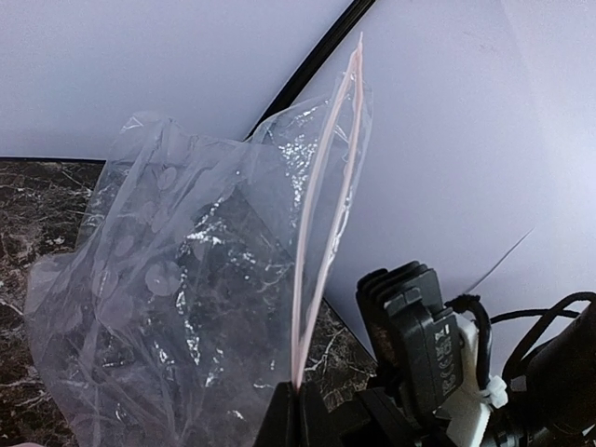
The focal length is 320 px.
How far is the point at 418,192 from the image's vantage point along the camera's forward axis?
610 mm

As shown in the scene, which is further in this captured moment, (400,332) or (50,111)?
(50,111)

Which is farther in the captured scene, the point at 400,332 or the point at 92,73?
the point at 92,73

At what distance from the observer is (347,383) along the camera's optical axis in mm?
504

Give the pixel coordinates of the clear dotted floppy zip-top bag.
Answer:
[186,279]

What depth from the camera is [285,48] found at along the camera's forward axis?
63.4 cm

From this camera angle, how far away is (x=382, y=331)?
110mm

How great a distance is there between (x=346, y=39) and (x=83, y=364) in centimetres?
79.4

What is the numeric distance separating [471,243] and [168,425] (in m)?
0.583

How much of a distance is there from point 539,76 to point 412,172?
0.346m

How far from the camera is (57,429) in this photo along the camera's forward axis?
20.0 cm

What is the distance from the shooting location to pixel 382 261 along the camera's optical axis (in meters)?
0.663

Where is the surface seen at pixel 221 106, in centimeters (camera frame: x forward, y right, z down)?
(65.4, -15.0, -25.8)

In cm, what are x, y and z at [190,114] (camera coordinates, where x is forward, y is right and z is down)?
(61.2, -20.6, -22.9)

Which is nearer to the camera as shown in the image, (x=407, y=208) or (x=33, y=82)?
(x=33, y=82)

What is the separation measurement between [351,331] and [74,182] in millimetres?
637

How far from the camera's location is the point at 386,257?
0.658 meters

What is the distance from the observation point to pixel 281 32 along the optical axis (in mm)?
589
